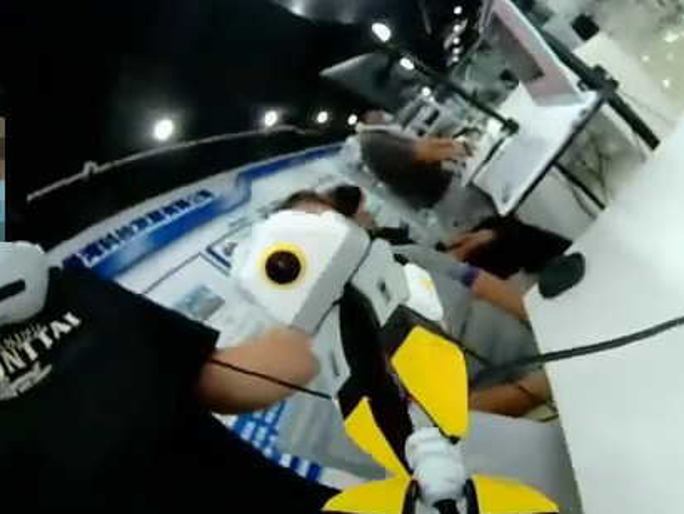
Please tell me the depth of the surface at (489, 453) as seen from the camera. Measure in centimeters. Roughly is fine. 30 cm or so.
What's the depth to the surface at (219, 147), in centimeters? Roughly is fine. I'd say 283 cm.
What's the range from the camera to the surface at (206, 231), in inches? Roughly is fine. It's roughly 83 in from the lens.
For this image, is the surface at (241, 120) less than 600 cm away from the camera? yes
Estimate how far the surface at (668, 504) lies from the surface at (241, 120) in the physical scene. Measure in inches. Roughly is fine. 134 in or so.
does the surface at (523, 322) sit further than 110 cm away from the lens no
